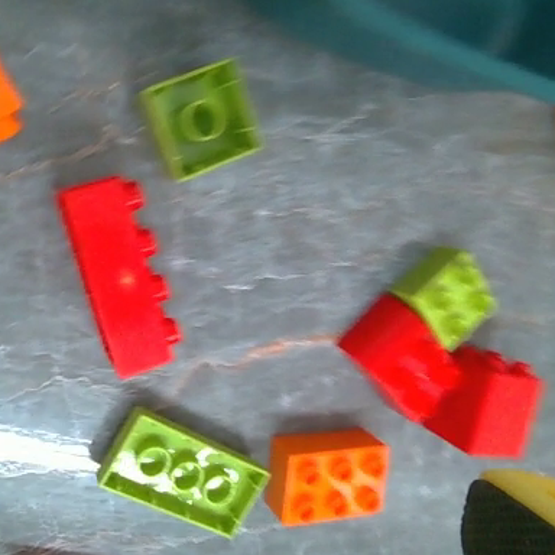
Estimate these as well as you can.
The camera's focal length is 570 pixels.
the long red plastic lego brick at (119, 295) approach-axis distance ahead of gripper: 9.1 centimeters
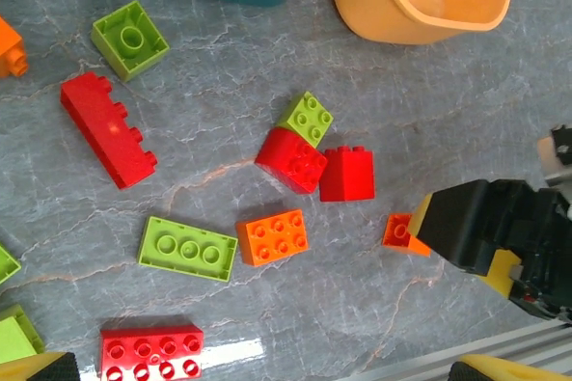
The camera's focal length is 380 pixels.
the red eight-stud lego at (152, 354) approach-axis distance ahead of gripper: 11.1 centimeters
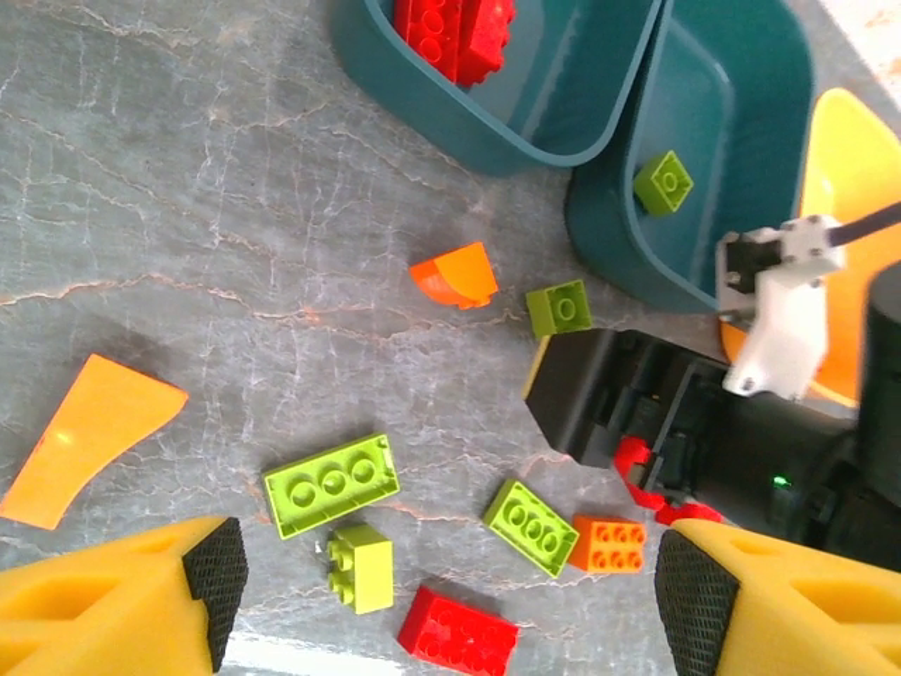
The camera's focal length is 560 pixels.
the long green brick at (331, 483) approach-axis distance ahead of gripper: 14.9 centimeters
